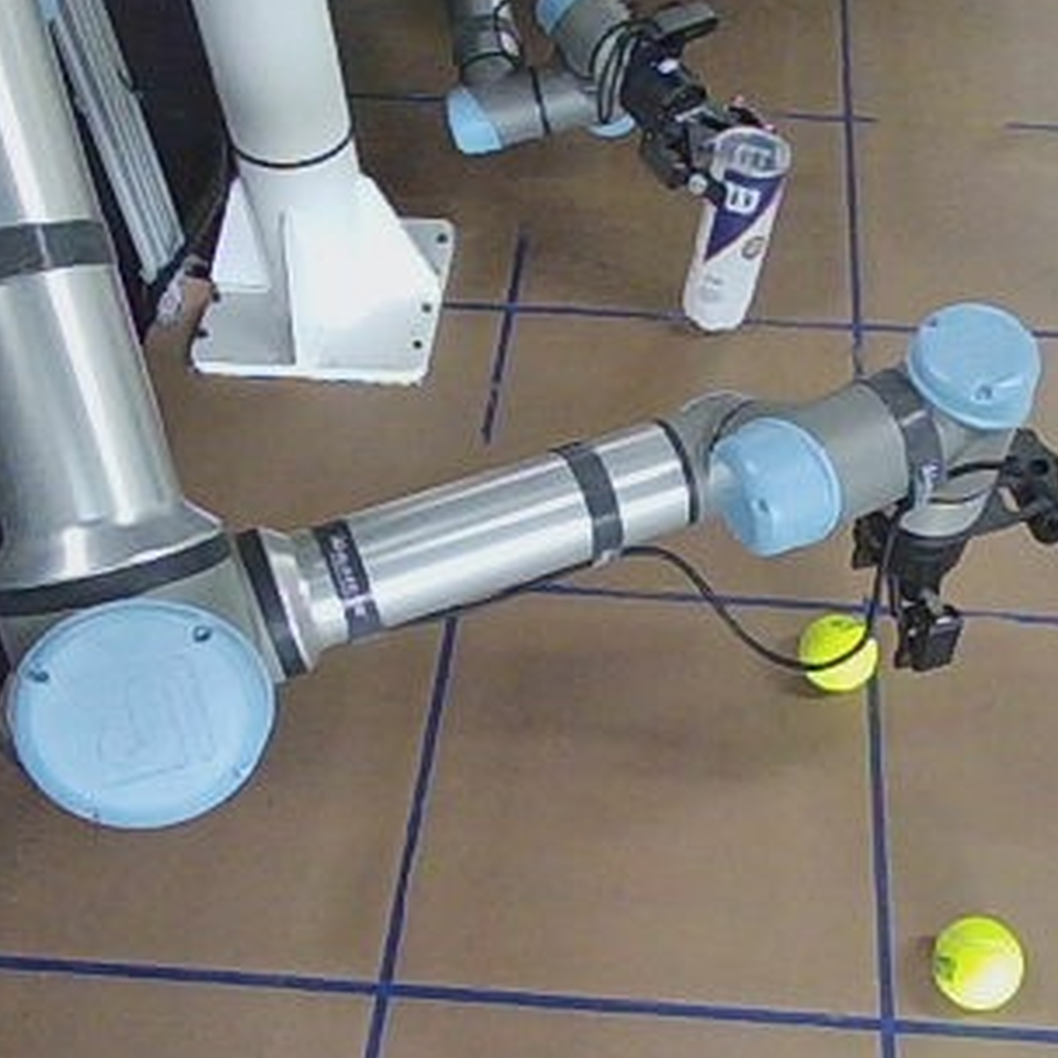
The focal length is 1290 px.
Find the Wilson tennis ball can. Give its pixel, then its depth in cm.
(749, 161), 129.1 cm
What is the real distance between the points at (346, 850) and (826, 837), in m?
0.408
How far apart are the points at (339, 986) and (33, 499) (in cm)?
55.0
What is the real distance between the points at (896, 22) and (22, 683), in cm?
166.6
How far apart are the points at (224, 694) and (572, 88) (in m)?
1.055
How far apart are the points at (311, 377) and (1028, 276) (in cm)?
83.7
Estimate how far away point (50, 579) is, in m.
0.591
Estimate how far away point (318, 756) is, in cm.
114.2
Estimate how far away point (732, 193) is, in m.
1.283
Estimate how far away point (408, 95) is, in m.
1.712
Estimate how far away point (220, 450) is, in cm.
134.5
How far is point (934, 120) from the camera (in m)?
1.695
